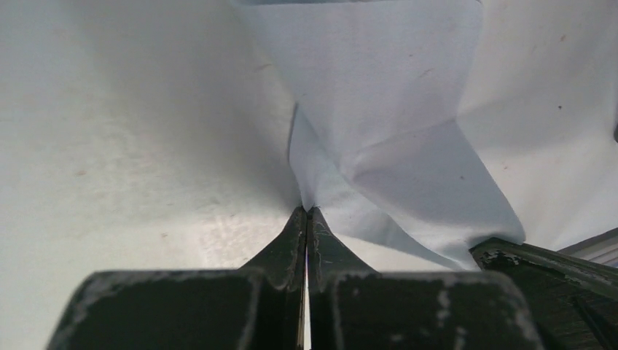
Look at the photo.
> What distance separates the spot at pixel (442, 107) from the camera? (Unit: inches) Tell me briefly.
The spot at pixel (442, 107) has a depth from the camera of 5.7 inches.
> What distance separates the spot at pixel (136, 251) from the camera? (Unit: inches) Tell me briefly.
The spot at pixel (136, 251) has a depth from the camera of 5.2 inches.
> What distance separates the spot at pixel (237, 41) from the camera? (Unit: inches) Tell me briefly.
The spot at pixel (237, 41) has a depth from the camera of 3.8 inches.
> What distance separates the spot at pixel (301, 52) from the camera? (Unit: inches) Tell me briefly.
The spot at pixel (301, 52) has a depth from the camera of 4.2 inches.
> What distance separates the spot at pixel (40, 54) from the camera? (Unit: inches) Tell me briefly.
The spot at pixel (40, 54) has a depth from the camera of 3.3 inches.
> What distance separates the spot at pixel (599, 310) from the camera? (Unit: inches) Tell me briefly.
The spot at pixel (599, 310) has a depth from the camera of 4.4 inches.
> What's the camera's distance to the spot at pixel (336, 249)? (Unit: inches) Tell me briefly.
Relative to the camera, the spot at pixel (336, 249) sits at a depth of 3.6 inches.
